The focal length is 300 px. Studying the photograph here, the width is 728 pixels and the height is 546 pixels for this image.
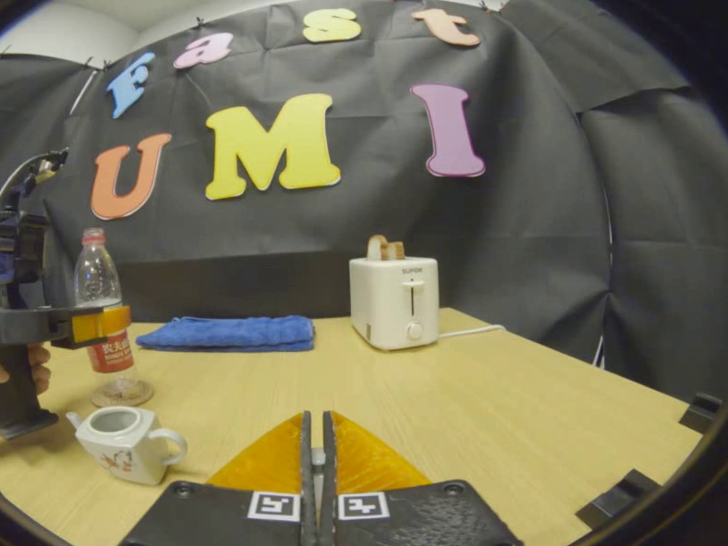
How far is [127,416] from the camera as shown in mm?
143

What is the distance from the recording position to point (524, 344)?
1.501ft

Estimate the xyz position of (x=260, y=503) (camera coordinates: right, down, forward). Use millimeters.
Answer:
(-26, 75, 55)

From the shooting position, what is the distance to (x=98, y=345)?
21.7 cm

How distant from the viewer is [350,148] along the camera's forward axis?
682mm

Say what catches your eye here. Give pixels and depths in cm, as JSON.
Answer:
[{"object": "blue towel", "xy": [229, 333], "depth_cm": 49.0}, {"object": "open teapot", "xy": [125, 442], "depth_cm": 10.6}]

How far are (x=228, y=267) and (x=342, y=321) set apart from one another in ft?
1.043

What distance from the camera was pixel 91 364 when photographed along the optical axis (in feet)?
0.709

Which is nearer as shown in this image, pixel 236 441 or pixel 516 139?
pixel 236 441

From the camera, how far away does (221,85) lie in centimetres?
67.1

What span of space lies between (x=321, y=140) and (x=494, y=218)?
0.486 meters

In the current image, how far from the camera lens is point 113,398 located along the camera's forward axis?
0.223 metres

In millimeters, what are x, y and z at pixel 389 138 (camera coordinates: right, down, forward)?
(74, -382, 669)

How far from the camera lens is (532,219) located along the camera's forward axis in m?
0.665

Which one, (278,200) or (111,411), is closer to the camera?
(111,411)

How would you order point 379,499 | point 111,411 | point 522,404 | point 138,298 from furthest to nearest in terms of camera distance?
point 138,298, point 522,404, point 111,411, point 379,499

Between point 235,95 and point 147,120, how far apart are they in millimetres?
335

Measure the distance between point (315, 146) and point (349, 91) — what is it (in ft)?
0.740
